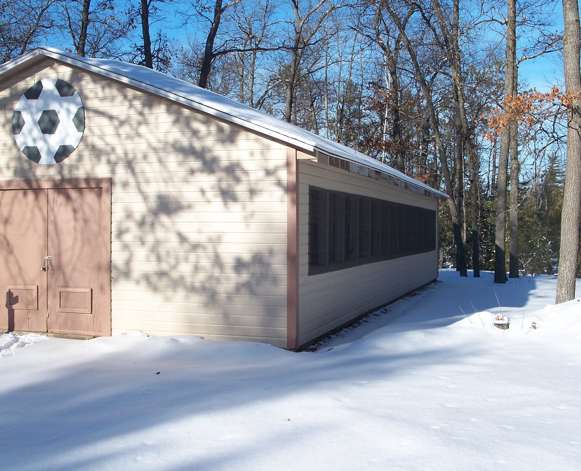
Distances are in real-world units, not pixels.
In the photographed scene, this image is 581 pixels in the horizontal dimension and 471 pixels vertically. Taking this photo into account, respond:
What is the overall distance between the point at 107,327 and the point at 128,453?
444 cm

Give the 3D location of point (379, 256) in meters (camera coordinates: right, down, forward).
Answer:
(1.87, 0.44, 11.40)

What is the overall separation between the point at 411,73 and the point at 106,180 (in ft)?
58.0

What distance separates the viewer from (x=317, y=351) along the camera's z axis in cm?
733

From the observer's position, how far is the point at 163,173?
24.2ft

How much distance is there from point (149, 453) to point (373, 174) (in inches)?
254

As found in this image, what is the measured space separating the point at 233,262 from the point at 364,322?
3.71 meters

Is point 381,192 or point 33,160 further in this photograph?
point 381,192

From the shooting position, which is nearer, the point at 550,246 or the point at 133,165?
the point at 133,165

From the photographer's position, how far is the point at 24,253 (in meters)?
7.95

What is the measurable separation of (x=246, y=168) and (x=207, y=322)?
2.12m

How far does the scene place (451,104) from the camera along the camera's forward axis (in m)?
27.1

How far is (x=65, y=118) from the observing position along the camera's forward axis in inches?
304

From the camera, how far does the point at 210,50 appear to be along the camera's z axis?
20.4 metres

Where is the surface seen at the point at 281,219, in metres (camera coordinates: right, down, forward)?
(-0.12, -0.21, 6.95)

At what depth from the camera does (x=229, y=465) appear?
10.8ft

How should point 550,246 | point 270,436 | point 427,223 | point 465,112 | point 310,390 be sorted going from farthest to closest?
1. point 550,246
2. point 465,112
3. point 427,223
4. point 310,390
5. point 270,436

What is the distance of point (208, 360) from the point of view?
634 centimetres

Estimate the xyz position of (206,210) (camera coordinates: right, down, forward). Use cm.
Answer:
(-114, -34, 724)

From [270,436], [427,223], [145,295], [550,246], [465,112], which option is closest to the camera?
[270,436]

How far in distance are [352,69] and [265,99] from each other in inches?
227

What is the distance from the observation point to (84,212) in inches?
305

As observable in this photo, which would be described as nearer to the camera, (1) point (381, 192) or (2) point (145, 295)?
(2) point (145, 295)
